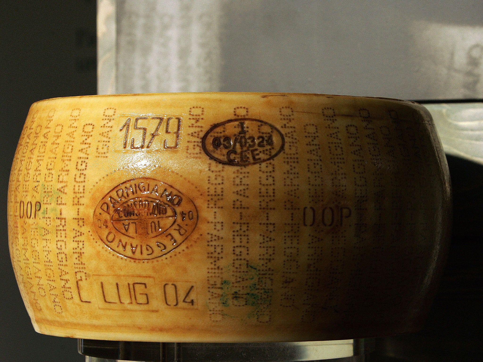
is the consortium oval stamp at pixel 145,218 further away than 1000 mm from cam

no

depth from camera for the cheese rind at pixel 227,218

about 831 mm

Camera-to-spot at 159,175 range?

about 846 mm

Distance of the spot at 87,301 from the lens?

about 870 mm

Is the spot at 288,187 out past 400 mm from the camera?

yes

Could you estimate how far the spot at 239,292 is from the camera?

about 834 mm

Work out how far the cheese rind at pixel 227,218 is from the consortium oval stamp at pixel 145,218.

about 81 mm

